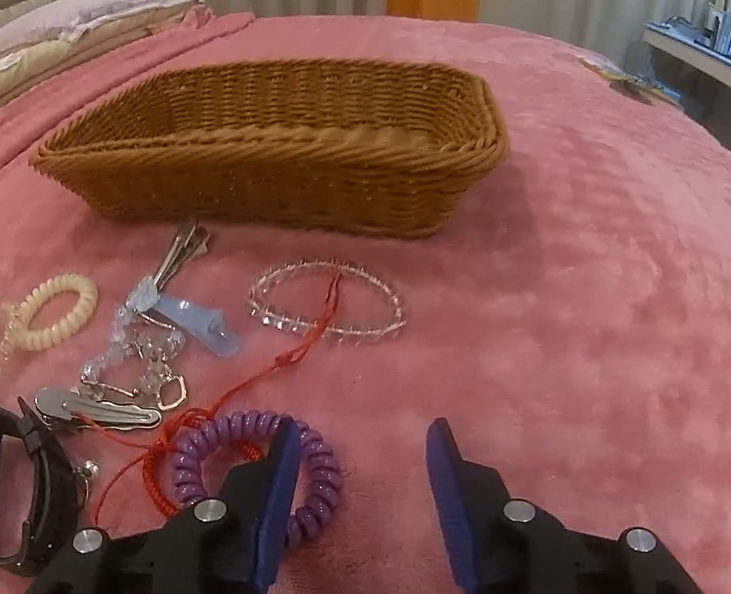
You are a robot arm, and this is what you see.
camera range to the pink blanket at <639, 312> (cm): 18.3
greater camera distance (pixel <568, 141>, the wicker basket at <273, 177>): pixel <568, 141>
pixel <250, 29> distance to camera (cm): 93.5
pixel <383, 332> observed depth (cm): 17.3
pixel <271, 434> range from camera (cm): 13.1
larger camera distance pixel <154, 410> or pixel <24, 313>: pixel <24, 313>
